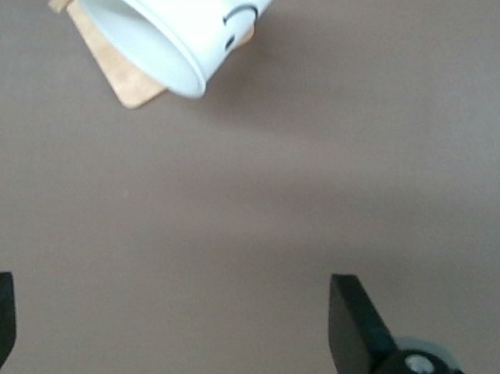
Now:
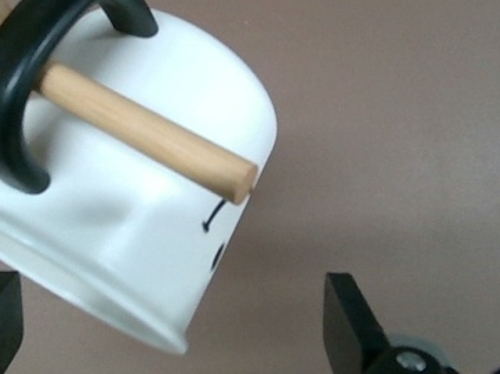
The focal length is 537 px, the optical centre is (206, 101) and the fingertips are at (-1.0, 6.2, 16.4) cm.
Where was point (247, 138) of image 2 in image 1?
out of view
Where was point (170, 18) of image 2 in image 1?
out of view
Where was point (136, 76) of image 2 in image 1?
out of view
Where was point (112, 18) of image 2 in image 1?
out of view
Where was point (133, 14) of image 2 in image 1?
out of view
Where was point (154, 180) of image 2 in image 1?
out of view
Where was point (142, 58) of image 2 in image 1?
out of view
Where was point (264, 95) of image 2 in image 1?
out of view
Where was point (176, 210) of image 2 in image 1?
[209, 7]
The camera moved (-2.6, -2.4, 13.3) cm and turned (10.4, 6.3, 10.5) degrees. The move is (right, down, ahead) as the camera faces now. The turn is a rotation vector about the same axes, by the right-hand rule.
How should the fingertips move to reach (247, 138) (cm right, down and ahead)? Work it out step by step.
Match in image 1: out of view, so can't triangulate
Depth by eye ≈ 17.0 cm
Right of the camera = (x − centre x) × depth / focal length = (247 − 206) × 17.0 / 537 = 1.3 cm
Down from the camera = (y − centre y) × depth / focal length = (138 − 101) × 17.0 / 537 = 1.2 cm
From the fingertips = (right, down, depth) − fingertips = (1.3, 1.2, 17.0) − (-1.0, 6.2, 16.4) = (2.3, -5.0, 0.6) cm
Would the fingertips close on that exact spot? no
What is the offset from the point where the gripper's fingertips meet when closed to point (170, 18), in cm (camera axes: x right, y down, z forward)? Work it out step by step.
Match in image 1: out of view, so can't triangulate
Depth by eye ≈ 16.6 cm
Right of the camera = (x − centre x) × depth / focal length = (170 − 206) × 16.6 / 537 = -1.1 cm
Down from the camera = (y − centre y) × depth / focal length = (18 − 101) × 16.6 / 537 = -2.6 cm
From the fingertips = (right, down, depth) − fingertips = (-1.1, -2.6, 16.6) − (-1.0, 6.2, 16.4) = (-0.1, -8.8, 0.2) cm
Would the fingertips close on that exact spot? no
